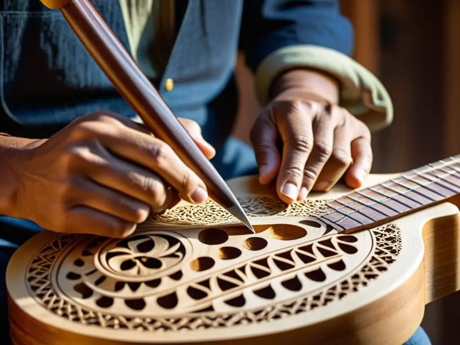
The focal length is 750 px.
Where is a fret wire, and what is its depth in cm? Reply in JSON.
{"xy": [369, 205], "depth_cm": 58.2}
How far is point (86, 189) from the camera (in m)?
0.51
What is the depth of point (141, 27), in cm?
71.4
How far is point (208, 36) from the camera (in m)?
0.76
